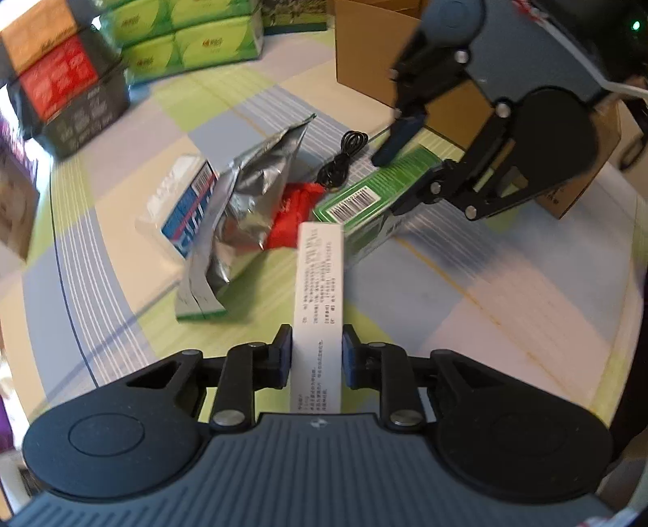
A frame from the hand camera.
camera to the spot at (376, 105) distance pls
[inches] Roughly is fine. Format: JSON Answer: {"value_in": 13}
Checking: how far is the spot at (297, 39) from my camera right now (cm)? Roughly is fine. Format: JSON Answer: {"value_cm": 45}
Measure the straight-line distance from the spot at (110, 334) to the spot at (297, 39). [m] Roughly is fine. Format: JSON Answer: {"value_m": 0.55}
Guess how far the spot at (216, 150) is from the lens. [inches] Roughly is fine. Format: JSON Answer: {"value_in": 12}
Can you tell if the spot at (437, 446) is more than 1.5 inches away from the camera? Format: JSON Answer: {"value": true}
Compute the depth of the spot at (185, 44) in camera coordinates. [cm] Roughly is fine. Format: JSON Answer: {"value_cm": 36}
